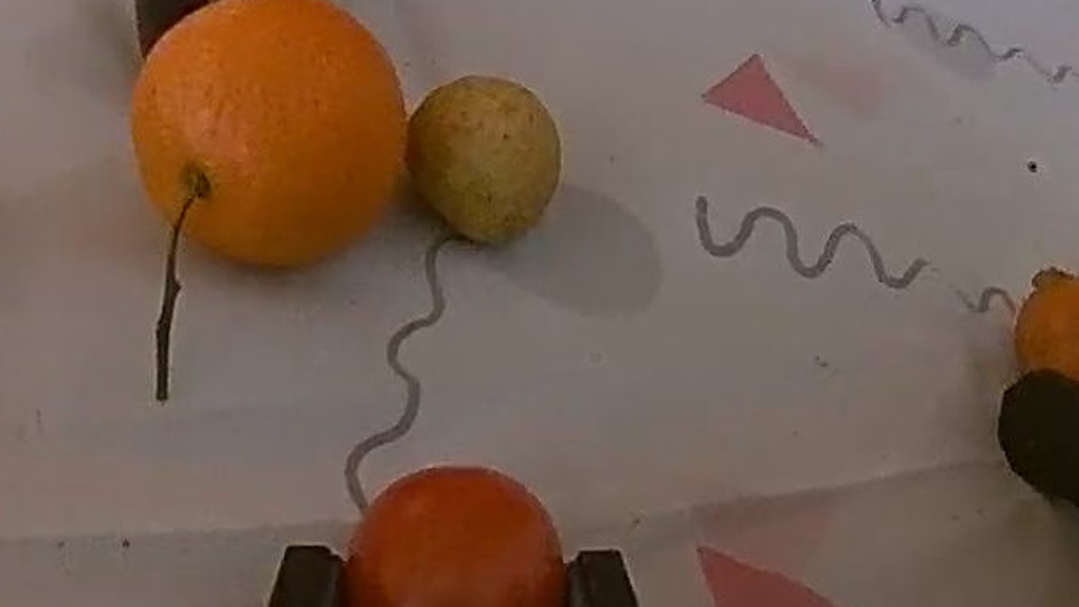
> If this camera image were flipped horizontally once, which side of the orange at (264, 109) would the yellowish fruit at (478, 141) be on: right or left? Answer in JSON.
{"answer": "left"}
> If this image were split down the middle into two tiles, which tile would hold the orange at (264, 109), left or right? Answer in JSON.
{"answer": "left"}
